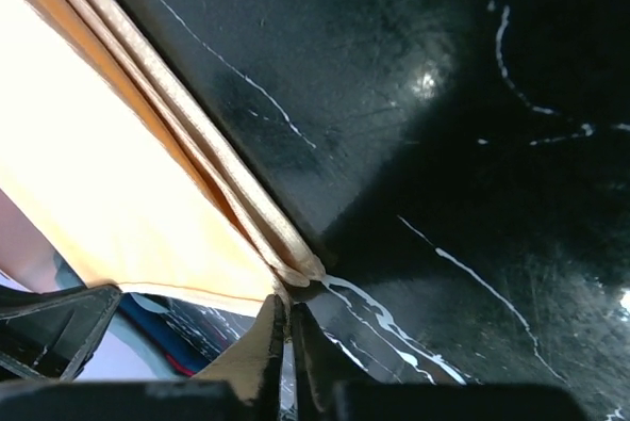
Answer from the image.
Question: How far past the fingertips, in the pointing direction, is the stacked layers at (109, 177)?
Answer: Close to 0.061m.

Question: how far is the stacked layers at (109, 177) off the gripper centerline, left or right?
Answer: Approximately 0.078m to the left.

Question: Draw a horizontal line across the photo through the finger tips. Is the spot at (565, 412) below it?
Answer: Yes.

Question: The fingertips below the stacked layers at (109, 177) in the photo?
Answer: Yes.

